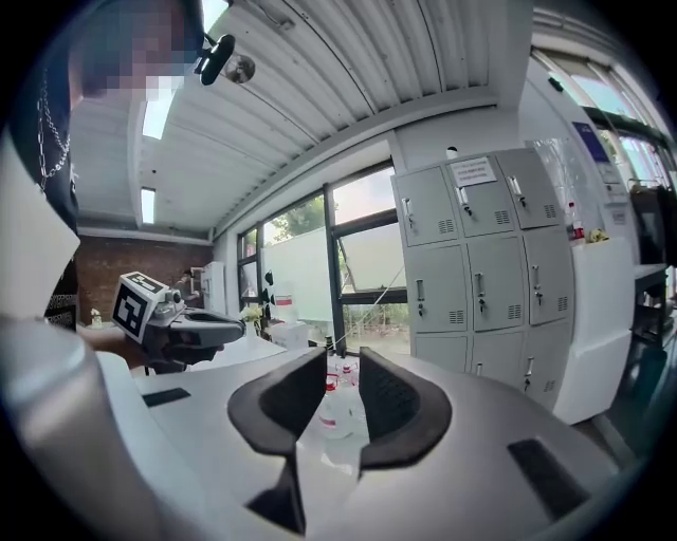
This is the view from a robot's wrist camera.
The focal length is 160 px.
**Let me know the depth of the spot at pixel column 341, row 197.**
2.00 meters

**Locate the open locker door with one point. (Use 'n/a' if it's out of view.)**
n/a

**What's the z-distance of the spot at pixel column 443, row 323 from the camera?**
0.69 meters

